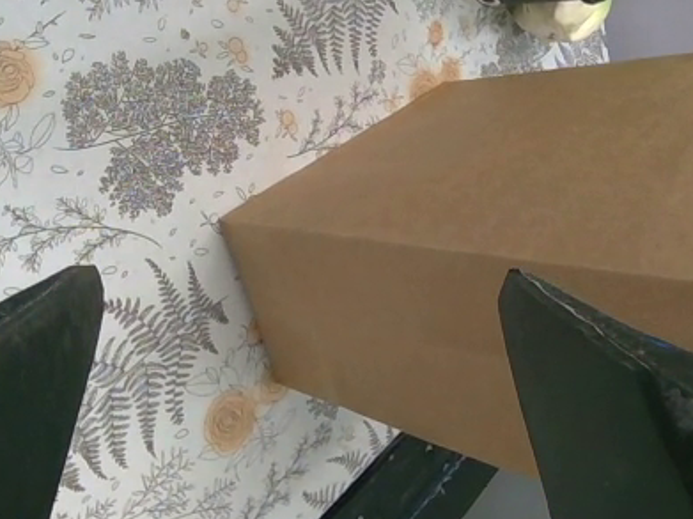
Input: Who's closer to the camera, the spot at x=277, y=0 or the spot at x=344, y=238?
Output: spot at x=344, y=238
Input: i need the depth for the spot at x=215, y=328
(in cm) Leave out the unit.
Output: 41.7
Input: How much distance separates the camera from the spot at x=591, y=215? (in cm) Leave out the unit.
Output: 29.8
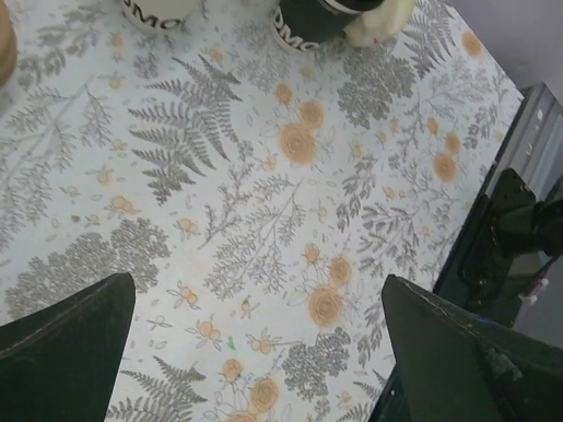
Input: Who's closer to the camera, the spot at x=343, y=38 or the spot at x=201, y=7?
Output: spot at x=201, y=7
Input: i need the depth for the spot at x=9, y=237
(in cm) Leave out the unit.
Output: 31.3
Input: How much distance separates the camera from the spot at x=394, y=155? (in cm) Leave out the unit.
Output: 52.6
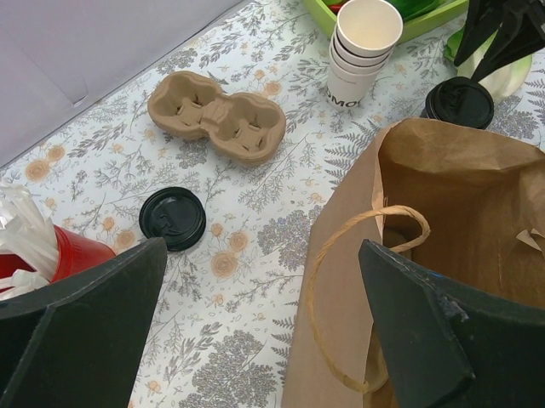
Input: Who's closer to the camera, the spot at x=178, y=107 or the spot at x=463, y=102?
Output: spot at x=463, y=102
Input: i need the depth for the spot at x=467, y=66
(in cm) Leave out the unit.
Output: 54.9
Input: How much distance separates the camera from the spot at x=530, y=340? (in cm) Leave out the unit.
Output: 5.4
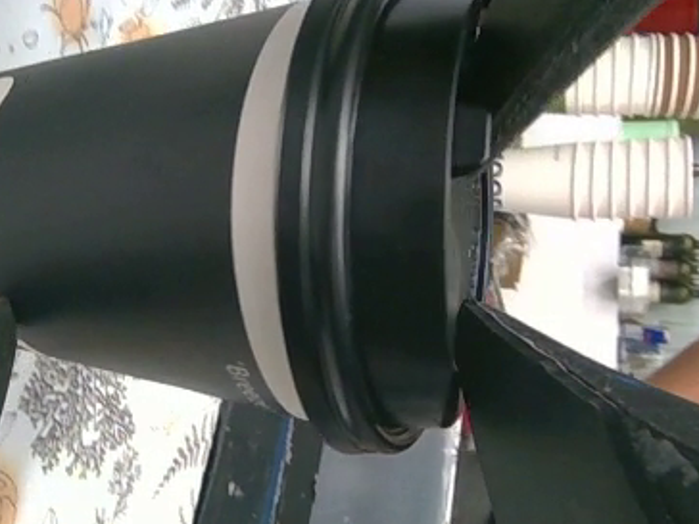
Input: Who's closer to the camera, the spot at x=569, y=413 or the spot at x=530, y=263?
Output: spot at x=569, y=413
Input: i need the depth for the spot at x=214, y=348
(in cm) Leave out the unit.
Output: 12.0
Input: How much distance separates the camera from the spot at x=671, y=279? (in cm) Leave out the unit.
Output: 261.9
